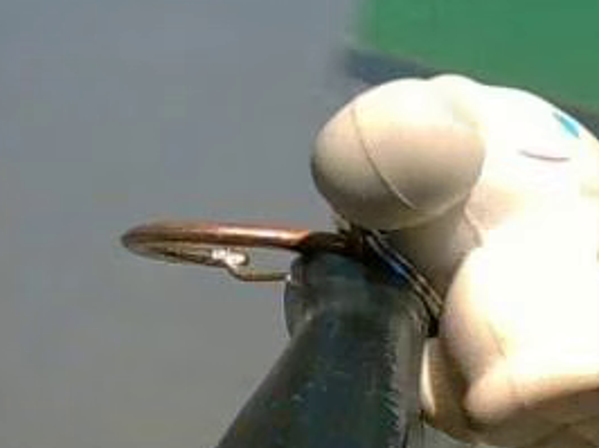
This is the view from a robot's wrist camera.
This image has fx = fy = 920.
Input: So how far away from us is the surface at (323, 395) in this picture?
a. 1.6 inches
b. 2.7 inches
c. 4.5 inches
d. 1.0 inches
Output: b
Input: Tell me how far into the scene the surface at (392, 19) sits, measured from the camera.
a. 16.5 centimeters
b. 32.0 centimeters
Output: b
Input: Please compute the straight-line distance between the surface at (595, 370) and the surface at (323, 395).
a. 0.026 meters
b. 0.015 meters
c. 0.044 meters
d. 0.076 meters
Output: a
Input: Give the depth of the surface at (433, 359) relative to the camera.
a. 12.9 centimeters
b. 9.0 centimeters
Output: b
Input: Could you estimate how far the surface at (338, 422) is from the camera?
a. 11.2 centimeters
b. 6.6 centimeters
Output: b
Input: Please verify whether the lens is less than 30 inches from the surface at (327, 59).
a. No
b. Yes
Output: b
